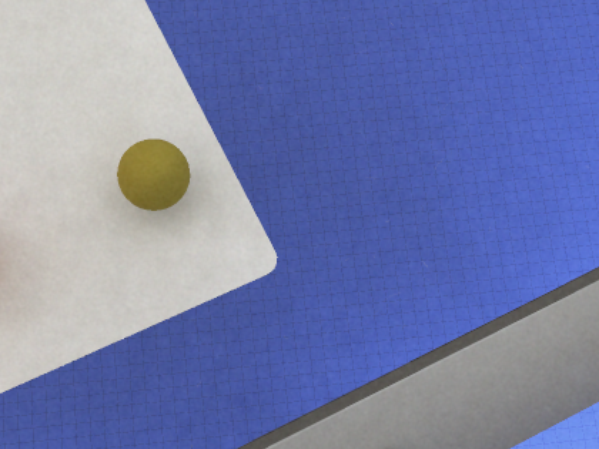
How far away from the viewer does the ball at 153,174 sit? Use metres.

Approximately 1.27 m.

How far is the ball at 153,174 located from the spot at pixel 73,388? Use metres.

Approximately 0.18 m.

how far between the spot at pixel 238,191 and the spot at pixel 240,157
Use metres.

Approximately 0.03 m.

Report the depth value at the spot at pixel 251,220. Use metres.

Approximately 1.32 m.

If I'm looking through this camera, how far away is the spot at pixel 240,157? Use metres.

Approximately 1.34 m.

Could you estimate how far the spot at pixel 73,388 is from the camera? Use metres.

Approximately 1.26 m.

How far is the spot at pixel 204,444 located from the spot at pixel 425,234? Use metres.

Approximately 0.25 m.

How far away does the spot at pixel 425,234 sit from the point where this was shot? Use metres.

Approximately 1.32 m.

